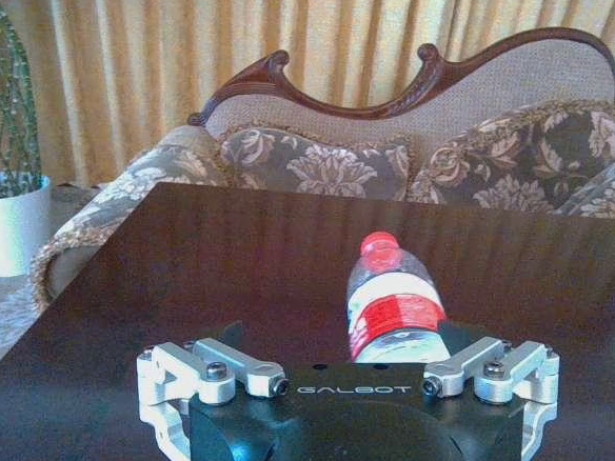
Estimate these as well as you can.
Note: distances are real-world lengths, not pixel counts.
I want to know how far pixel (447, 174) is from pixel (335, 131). About 0.46 meters, straight-line.
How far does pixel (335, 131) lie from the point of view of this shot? About 1.61 meters.
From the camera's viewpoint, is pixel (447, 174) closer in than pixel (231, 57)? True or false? true
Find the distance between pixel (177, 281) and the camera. Around 0.36 meters.
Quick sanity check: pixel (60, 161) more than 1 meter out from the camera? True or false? true
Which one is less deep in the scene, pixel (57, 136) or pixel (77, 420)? Going with pixel (77, 420).
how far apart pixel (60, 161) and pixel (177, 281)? My estimate is 2.30 meters.
